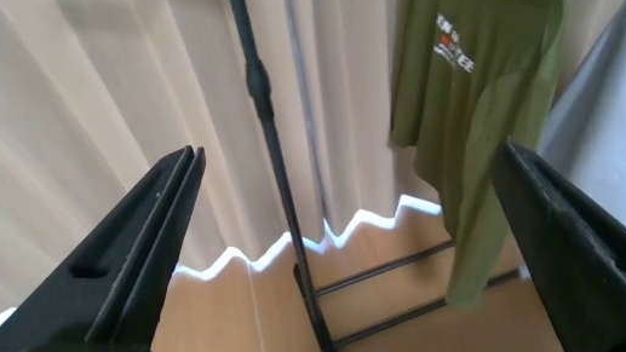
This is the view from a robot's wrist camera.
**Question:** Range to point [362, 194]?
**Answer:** The camera is 112.1 cm from point [362, 194].

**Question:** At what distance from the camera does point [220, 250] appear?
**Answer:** It's roughly 122.7 cm from the lens.

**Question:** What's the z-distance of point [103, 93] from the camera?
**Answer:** I'd estimate 75.2 cm.

